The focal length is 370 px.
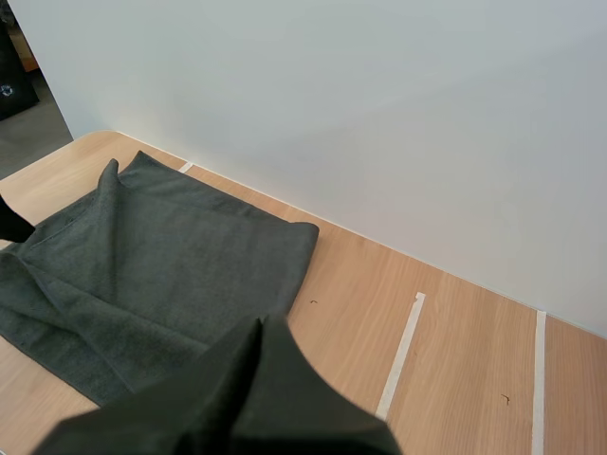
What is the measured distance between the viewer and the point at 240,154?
593mm

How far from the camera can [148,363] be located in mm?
412

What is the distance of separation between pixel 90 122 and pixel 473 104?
2.312 feet

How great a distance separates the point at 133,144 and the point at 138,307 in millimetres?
362

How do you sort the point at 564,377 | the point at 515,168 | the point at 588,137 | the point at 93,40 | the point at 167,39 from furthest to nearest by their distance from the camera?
the point at 93,40 > the point at 167,39 > the point at 564,377 > the point at 515,168 > the point at 588,137

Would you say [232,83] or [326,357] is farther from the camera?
[232,83]

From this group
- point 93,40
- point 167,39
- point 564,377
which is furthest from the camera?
point 93,40

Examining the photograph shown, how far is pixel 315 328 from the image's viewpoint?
469mm

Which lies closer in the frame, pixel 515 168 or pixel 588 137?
pixel 588 137

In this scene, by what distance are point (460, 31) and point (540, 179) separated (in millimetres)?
182

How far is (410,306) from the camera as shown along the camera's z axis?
1.658 feet

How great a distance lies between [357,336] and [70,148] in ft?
1.956

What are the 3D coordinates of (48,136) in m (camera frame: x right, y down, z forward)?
(-1.296, -0.470, 1.839)

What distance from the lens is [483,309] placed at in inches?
20.20

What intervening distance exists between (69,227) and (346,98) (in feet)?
1.417

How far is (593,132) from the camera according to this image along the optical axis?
0.351 meters

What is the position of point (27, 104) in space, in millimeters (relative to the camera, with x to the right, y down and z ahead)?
(-1519, -685, 1994)

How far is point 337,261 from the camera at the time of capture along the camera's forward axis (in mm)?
546

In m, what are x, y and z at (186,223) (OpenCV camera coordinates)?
(-0.183, -0.011, 0.562)

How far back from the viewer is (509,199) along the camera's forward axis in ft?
1.425

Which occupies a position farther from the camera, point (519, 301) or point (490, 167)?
point (519, 301)

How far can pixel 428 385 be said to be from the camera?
0.433 meters

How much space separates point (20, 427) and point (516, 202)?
22.85 inches
